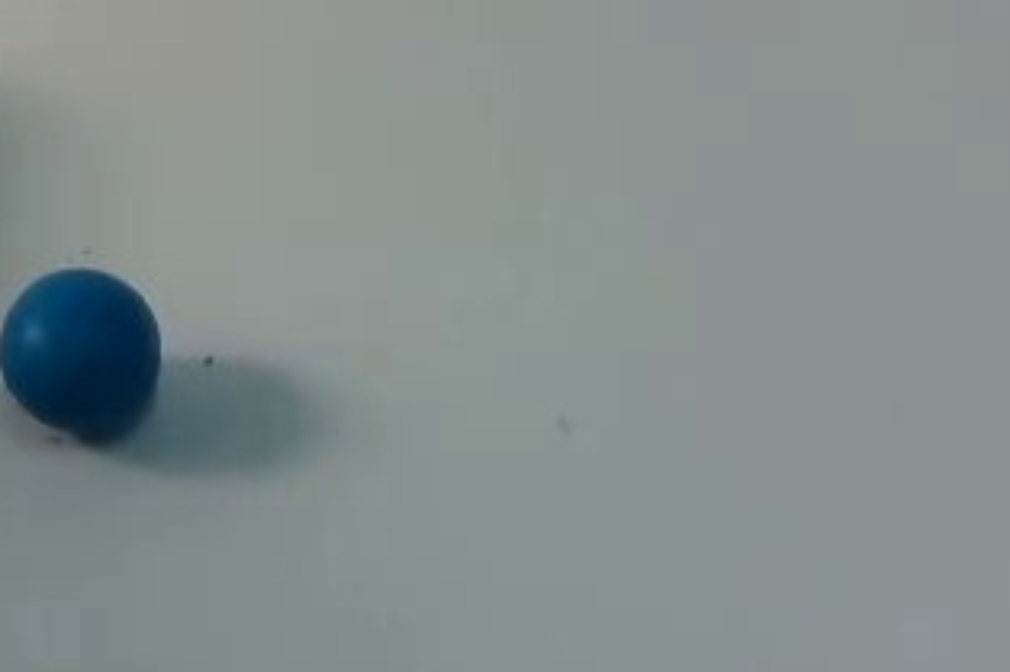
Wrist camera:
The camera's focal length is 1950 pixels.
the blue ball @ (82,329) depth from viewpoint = 501 mm
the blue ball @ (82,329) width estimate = 42 mm
